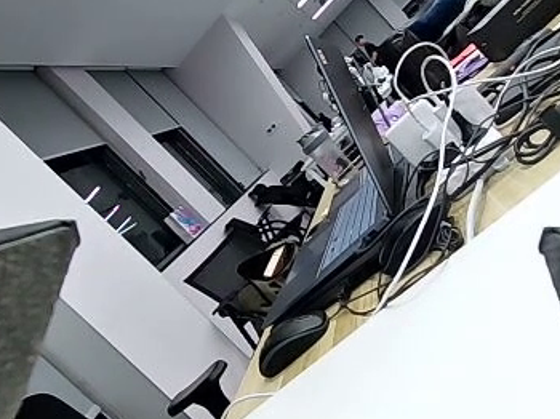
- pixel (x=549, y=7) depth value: 0.996 meters
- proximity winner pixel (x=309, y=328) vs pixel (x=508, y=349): pixel (x=508, y=349)
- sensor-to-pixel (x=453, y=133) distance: 0.643 meters
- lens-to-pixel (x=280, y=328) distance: 0.690 meters
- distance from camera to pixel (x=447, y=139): 0.644 meters
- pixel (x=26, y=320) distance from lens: 0.076 meters
